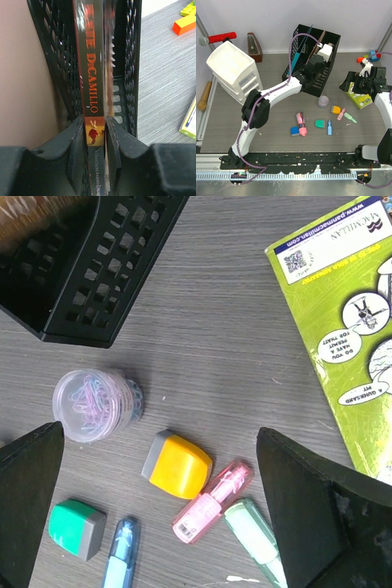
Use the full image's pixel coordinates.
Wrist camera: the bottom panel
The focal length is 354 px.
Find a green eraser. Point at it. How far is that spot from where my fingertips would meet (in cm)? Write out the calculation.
Where the fingertips would meet: pixel (157, 433), depth ~ 14.9 cm
Green eraser: pixel (76, 527), depth ~ 33.2 cm
Forward = object depth - fingertip depth = 33.2 - 14.9 = 18.3 cm
Right of the fingertips ~ -8.0 cm
Down from the fingertips ~ 11.0 cm
Straight-line distance = sqrt(forward**2 + right**2 + down**2) = sqrt(18.3**2 + (-8.0)**2 + 11.0**2) = 22.8 cm
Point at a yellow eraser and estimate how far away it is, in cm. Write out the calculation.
Location: (176, 466)
Edge pixels: (148, 451), (208, 481)
Span in the image = sqrt((208 - 148)**2 + (481 - 451)**2) = 67 px
Real span ~ 5.4 cm
Depth = focal length * real span / span in the image = 354 * 5.4 / 67 = 28.5 cm
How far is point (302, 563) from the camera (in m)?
0.10
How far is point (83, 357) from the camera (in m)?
0.34
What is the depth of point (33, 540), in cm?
11.8
